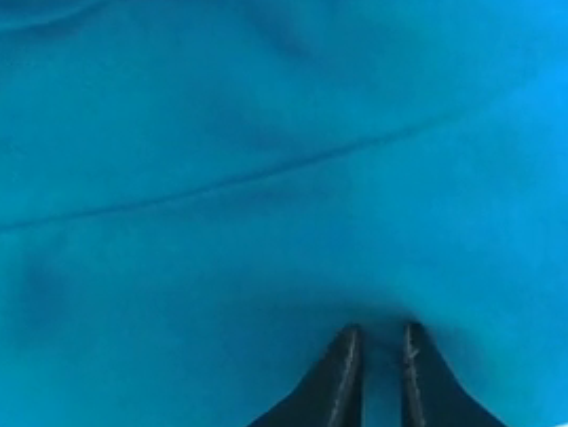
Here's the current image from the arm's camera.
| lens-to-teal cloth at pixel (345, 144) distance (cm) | 14 |
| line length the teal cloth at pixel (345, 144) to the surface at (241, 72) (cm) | 2 |
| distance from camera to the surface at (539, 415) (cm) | 15 |
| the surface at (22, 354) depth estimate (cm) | 15 |
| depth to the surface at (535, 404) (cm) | 15 |
